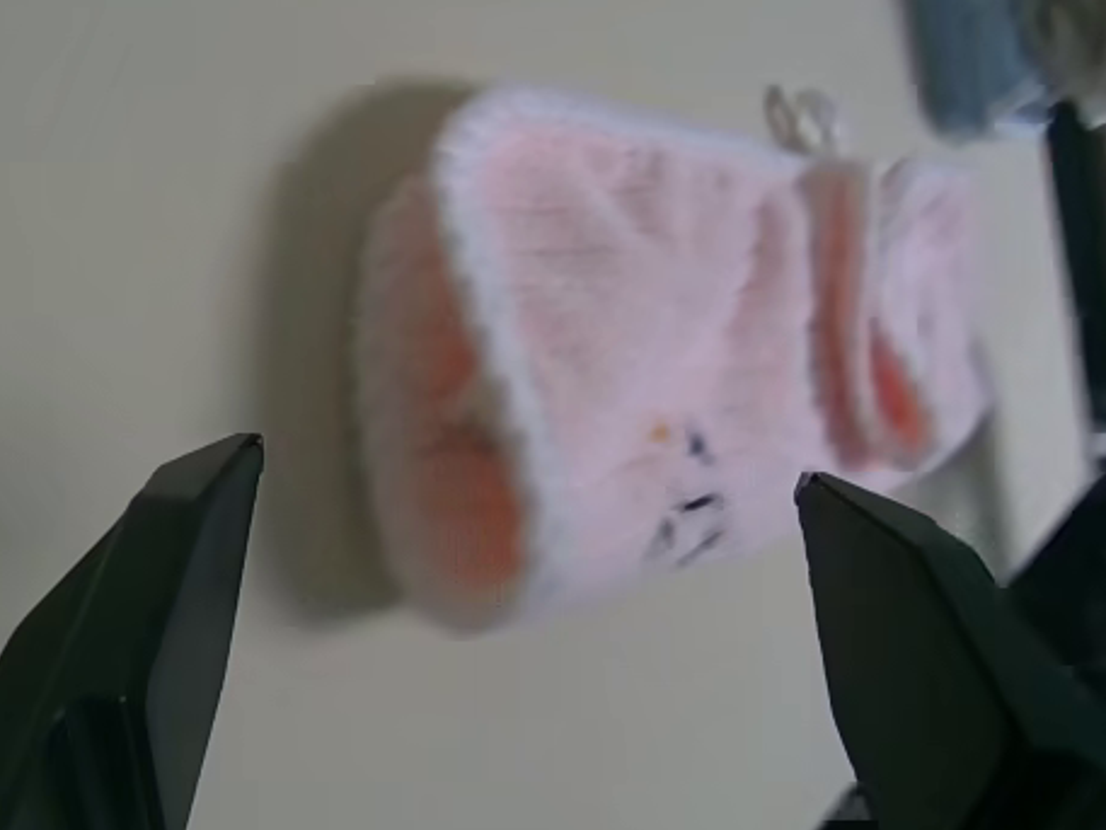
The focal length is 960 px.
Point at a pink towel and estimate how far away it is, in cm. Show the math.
Pixel: (632, 318)
Opposite edges: (647, 116), (684, 562)
Apparent span = sqrt((684 - 647)^2 + (562 - 116)^2) = 448 px
Real span ≈ 10.6 cm
Distance = focal length * real span / apparent span = 960 * 10.6 / 448 = 22.7 cm
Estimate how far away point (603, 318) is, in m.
0.204
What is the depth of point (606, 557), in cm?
20.0
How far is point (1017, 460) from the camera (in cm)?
57.5
